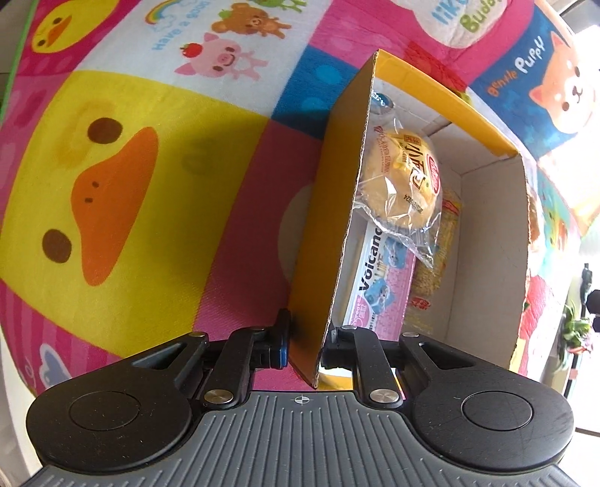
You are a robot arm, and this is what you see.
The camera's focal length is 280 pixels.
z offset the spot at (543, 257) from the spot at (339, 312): 0.149m
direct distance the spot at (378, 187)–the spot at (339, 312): 0.080m
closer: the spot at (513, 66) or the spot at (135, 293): the spot at (135, 293)
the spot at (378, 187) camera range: 0.160m
